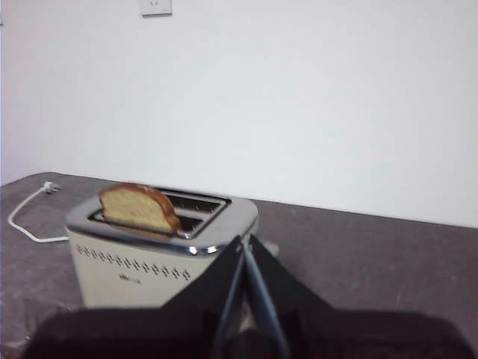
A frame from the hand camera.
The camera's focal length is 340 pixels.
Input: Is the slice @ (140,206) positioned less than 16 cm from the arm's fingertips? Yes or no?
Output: no
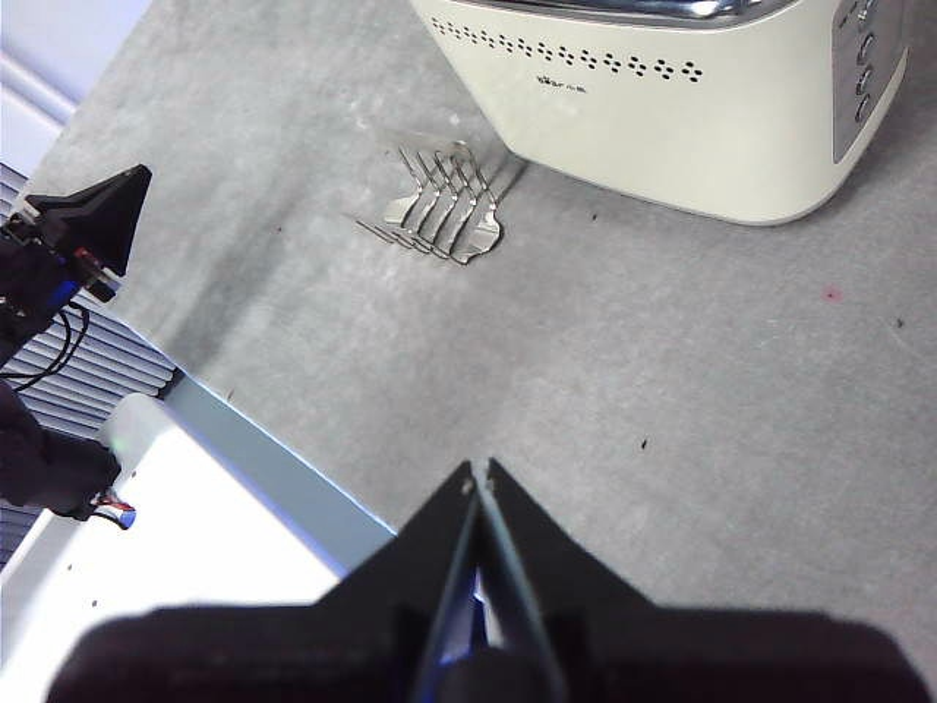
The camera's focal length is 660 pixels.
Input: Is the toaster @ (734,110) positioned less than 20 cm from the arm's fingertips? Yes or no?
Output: no
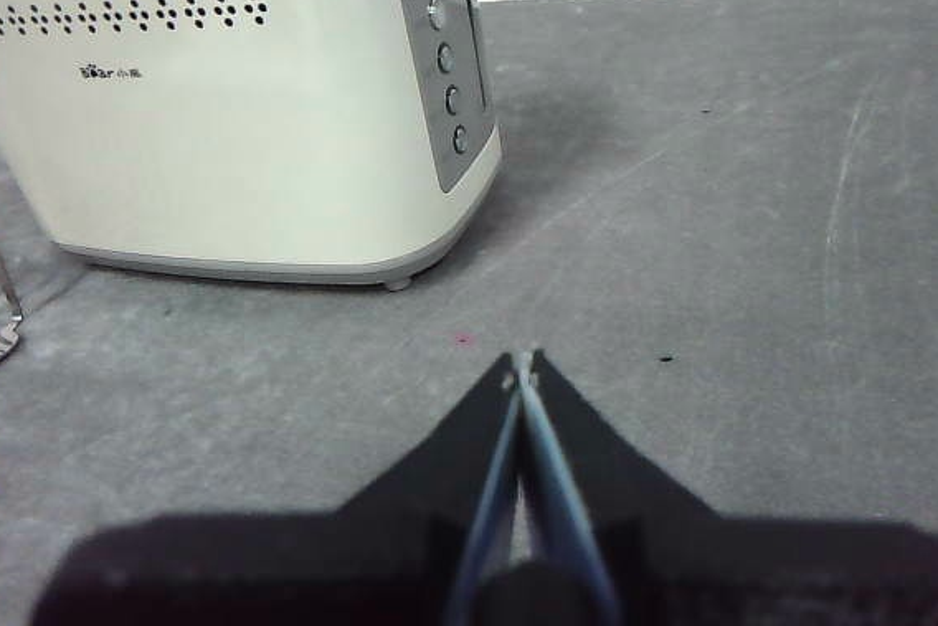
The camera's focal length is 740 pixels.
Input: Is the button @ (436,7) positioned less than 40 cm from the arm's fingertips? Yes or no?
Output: yes
